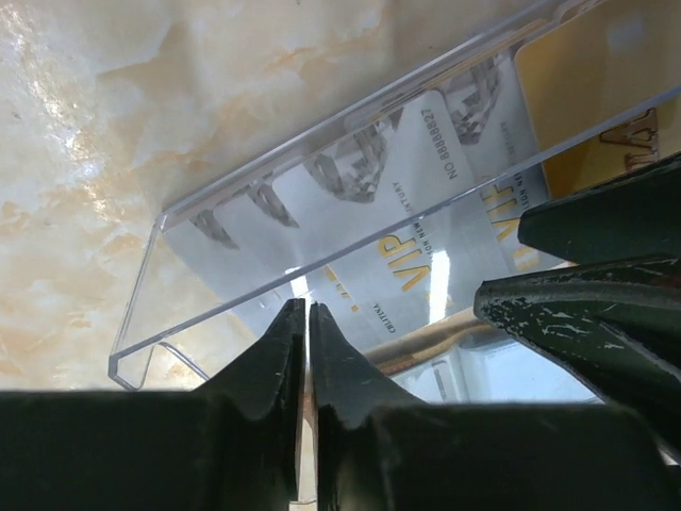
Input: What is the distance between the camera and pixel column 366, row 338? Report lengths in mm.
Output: 187 millimetres
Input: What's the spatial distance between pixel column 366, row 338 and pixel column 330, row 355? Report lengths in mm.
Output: 91 millimetres
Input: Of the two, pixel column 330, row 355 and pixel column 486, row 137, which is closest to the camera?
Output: Pixel column 330, row 355
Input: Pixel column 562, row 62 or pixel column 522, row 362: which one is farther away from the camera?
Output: Pixel column 522, row 362
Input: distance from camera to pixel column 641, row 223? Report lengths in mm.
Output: 128 millimetres
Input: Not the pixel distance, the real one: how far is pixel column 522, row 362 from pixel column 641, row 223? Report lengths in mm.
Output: 98 millimetres
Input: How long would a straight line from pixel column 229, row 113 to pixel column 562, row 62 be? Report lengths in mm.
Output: 94 millimetres
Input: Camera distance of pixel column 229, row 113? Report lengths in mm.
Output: 134 millimetres
